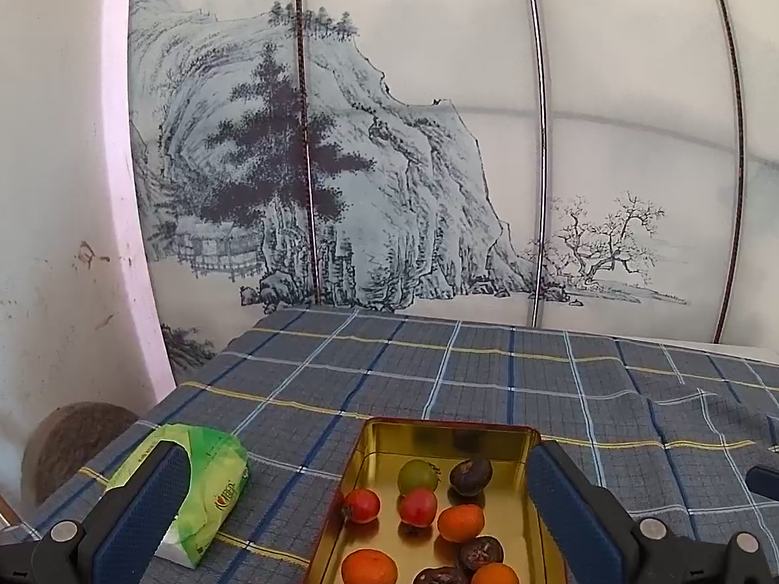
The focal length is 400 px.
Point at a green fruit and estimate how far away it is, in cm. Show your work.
Location: (417, 475)
Edges: (397, 479), (438, 472)
Span in pixels = sqrt((438 - 397)^2 + (479 - 472)^2) = 42 px
True span: about 3.7 cm
Distance from the camera = focal length * true span / span in pixels = 400 * 3.7 / 42 = 35.2 cm
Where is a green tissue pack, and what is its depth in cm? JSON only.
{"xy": [202, 498], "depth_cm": 30.3}
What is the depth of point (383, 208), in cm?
81.5
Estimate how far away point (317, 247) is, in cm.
87.8
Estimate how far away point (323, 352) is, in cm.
65.7
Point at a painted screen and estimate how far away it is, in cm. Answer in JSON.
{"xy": [425, 146], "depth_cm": 74.6}
